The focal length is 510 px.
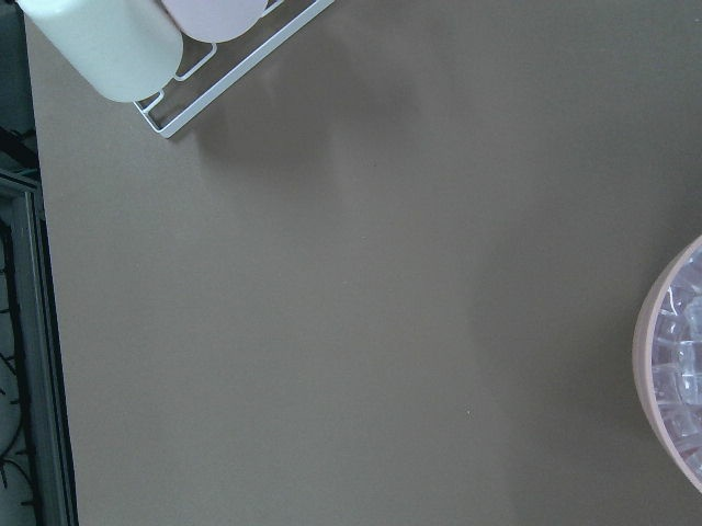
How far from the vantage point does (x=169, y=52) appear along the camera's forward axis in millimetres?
354

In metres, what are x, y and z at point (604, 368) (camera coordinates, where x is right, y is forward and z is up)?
(0.188, 0.378, -0.076)

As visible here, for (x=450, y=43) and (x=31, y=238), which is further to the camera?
(x=31, y=238)

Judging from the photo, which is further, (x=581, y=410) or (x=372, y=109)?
(x=372, y=109)

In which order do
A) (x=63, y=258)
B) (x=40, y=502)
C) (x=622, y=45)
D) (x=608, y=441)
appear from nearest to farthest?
(x=608, y=441) < (x=622, y=45) < (x=63, y=258) < (x=40, y=502)

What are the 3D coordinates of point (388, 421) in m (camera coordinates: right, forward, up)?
(0.029, 0.397, -0.121)

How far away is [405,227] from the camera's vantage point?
411 millimetres

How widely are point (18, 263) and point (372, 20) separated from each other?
3.814 ft

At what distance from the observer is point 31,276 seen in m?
1.220

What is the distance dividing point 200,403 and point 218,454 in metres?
0.043

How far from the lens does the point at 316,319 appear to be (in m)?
0.414

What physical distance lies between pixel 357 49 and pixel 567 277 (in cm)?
25.5

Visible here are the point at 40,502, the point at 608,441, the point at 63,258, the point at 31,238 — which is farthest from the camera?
the point at 31,238

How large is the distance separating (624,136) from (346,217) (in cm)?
22.5

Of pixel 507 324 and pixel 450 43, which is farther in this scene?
pixel 450 43

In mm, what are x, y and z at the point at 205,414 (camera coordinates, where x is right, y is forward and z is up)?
(-120, 419, -122)

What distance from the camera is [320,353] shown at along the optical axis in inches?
16.16

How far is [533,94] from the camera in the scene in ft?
1.337

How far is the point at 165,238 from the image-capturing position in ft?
1.447

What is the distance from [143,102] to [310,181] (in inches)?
6.75

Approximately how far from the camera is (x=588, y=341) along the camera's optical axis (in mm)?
382

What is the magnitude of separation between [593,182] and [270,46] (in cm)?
29.0

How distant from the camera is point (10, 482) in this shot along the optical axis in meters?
1.155
